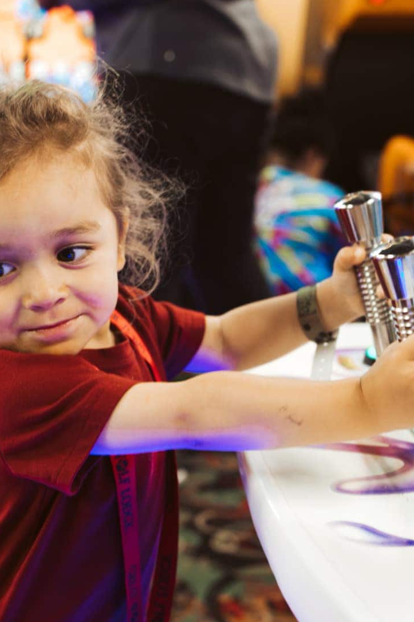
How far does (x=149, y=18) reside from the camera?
136 centimetres

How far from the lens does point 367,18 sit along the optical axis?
2284 millimetres

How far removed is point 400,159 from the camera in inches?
89.3

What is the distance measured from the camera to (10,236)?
1.73 ft

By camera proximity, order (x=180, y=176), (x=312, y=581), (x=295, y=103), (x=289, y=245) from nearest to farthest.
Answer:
(x=312, y=581) < (x=180, y=176) < (x=289, y=245) < (x=295, y=103)

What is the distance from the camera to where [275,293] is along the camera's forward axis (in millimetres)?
1881

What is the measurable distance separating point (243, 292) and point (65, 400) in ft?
3.06

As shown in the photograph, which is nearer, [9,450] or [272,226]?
[9,450]

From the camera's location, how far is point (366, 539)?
0.46 m

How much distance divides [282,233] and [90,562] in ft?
5.46

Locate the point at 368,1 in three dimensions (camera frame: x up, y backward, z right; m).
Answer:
(0.74, -2.23, 0.39)

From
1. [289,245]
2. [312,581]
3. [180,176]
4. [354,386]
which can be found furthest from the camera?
[289,245]

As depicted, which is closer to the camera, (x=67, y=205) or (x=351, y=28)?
(x=67, y=205)

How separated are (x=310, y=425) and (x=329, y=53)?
201 centimetres

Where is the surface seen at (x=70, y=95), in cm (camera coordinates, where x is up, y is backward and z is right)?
(15, -63, -9)

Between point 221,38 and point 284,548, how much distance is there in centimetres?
104

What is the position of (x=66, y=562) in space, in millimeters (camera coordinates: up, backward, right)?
(-165, -602, -92)

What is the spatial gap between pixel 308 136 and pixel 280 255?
78 centimetres

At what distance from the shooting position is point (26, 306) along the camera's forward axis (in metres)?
0.54

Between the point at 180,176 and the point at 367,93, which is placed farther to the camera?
the point at 367,93

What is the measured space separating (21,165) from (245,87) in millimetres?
890

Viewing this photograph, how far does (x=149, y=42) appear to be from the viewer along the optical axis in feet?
4.43

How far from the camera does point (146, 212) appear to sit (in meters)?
0.76
